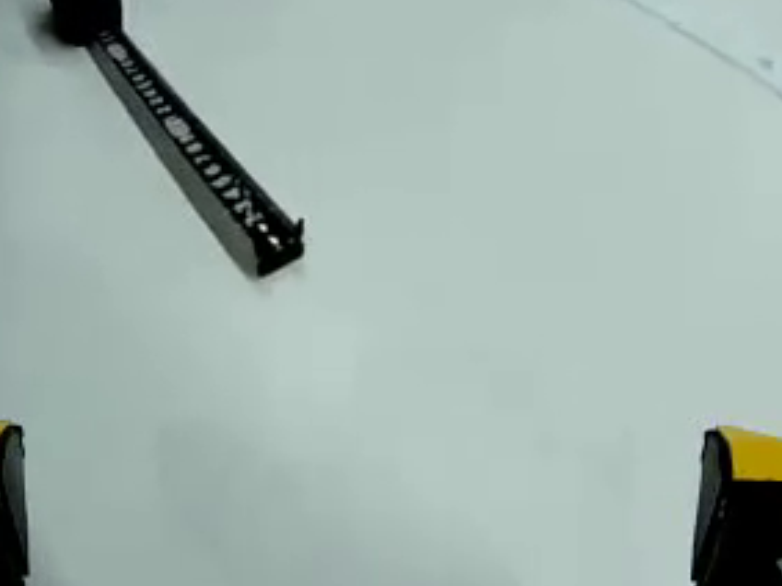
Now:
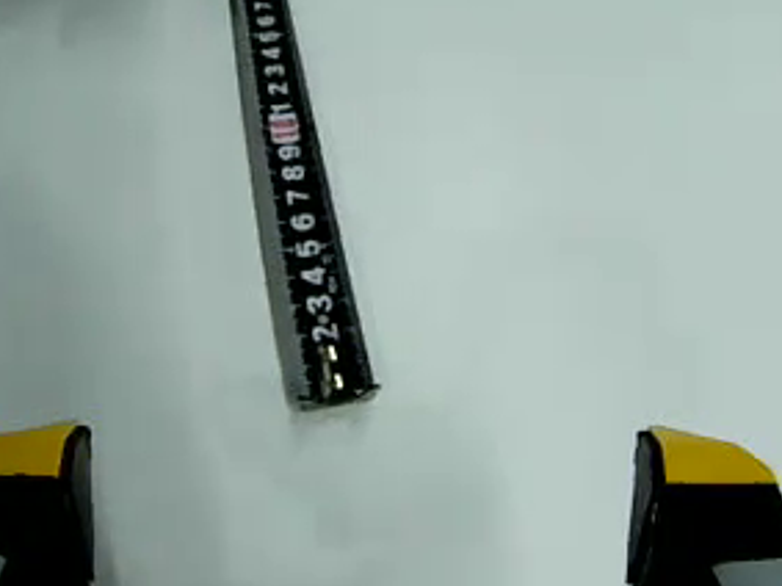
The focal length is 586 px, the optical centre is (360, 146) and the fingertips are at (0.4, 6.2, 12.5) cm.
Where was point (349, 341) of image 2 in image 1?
[291, 243]
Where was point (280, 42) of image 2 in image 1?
[153, 85]
